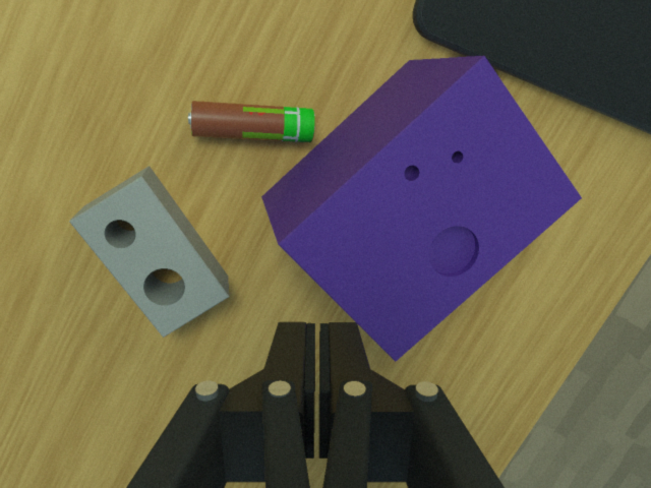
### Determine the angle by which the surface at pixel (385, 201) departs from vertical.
approx. 90°

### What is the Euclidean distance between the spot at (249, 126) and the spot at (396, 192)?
approx. 2.9 inches

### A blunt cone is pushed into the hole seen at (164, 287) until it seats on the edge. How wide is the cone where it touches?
approx. 0.6 inches

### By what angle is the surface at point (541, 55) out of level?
approx. 0°

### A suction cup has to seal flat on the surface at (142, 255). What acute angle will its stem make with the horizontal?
approx. 90°

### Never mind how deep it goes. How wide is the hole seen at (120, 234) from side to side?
approx. 0.5 inches

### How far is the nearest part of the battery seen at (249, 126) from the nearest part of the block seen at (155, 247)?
approx. 0.9 inches

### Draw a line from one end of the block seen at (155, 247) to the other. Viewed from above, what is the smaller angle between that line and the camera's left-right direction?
approx. 60°

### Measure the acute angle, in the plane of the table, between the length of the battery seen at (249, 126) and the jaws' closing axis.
approx. 4°

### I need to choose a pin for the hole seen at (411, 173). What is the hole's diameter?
approx. 0.2 inches

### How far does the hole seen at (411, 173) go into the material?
approx. 0.2 inches

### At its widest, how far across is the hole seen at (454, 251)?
approx. 0.7 inches

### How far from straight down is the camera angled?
approx. 20°

